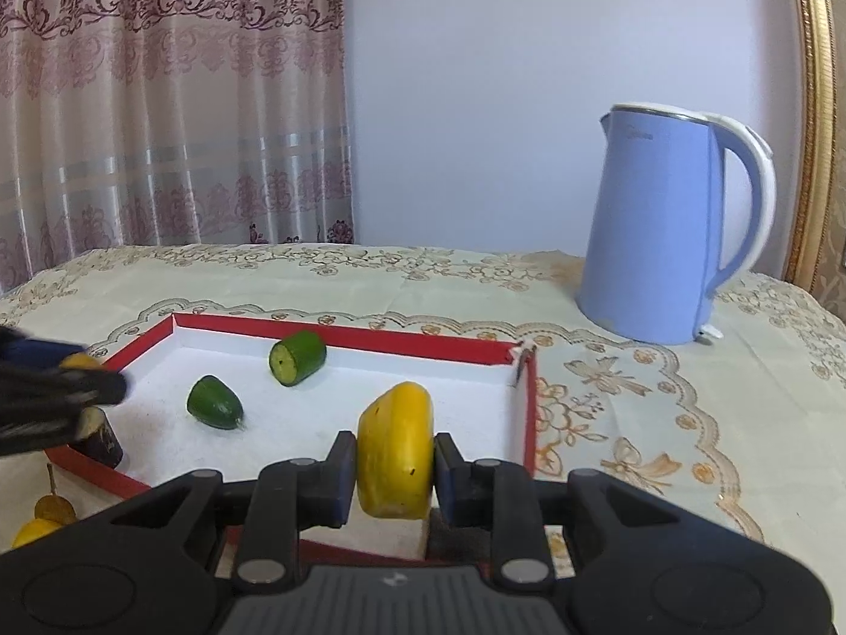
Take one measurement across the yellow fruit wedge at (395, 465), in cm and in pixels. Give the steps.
True size ≈ 4.0 cm
Endpoints: (395, 385), (395, 519)
Size in pixels = 519 - 385 = 134 px
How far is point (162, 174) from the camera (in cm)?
97.4
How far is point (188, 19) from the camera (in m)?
0.808
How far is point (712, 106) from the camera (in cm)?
78.1
